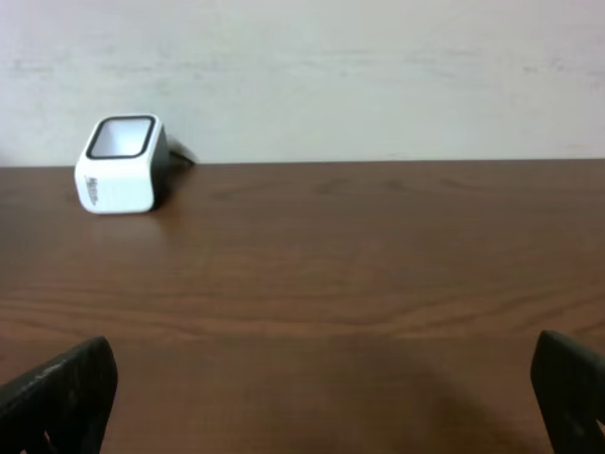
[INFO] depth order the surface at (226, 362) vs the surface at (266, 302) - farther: The surface at (266, 302).
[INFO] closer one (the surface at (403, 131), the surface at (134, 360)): The surface at (134, 360).
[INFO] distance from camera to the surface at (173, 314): 13 in.
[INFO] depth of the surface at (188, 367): 12 in.
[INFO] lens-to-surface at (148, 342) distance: 12 in.
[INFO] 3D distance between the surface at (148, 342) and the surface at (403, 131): 17 in.
